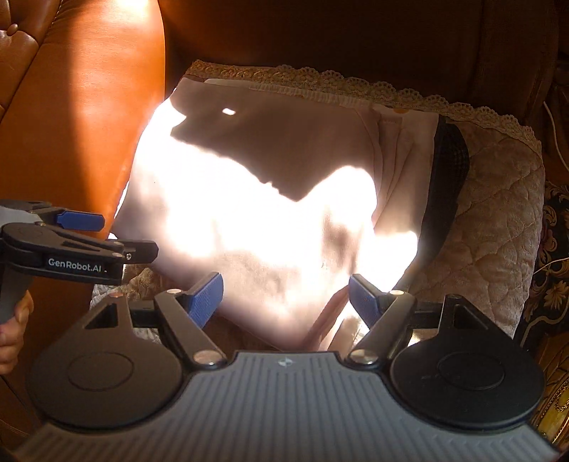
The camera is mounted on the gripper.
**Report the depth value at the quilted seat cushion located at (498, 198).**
~186 millimeters

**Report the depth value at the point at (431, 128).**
~180 millimeters

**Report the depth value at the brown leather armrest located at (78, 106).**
~251 millimeters

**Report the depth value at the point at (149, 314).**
~79 millimeters

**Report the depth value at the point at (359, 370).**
~53 millimeters

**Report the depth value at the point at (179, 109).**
~233 millimeters

